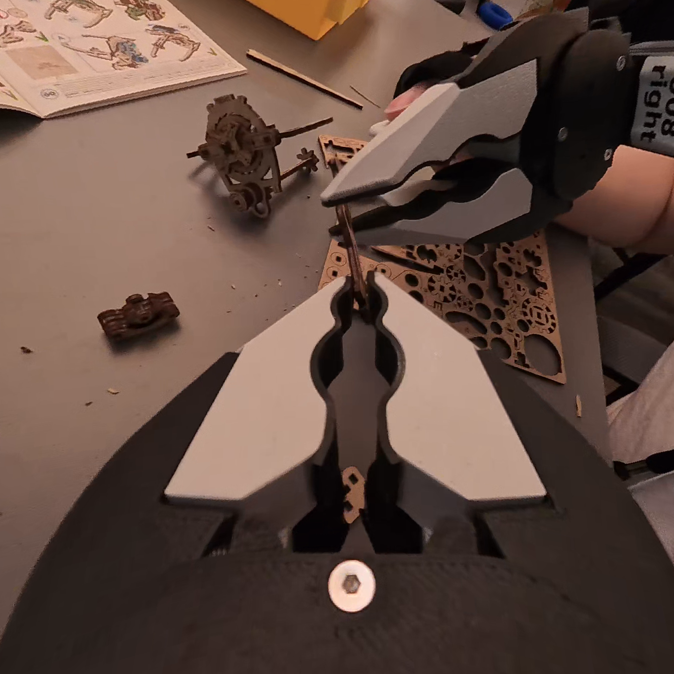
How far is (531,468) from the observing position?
68 mm

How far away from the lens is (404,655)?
0.05m

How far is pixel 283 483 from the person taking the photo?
0.07 m

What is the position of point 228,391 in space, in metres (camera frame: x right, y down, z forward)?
(-0.023, 0.011, 0.087)

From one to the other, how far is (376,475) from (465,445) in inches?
5.16

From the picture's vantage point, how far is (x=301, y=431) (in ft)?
0.25

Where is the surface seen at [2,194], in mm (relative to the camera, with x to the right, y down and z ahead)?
(-165, -72, 203)

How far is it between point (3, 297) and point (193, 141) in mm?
145

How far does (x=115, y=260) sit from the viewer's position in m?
0.21

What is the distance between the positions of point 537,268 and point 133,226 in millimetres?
287

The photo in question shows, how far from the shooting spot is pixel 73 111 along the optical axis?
0.785 feet

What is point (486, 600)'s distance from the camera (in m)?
0.05

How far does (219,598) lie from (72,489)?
0.456ft

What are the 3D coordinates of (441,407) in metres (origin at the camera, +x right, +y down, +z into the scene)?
(0.022, 0.014, 0.080)

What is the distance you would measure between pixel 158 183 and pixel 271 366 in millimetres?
195

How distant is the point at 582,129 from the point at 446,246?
0.411 ft

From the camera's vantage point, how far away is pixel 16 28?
25.2cm

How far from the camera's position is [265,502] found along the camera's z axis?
0.224ft
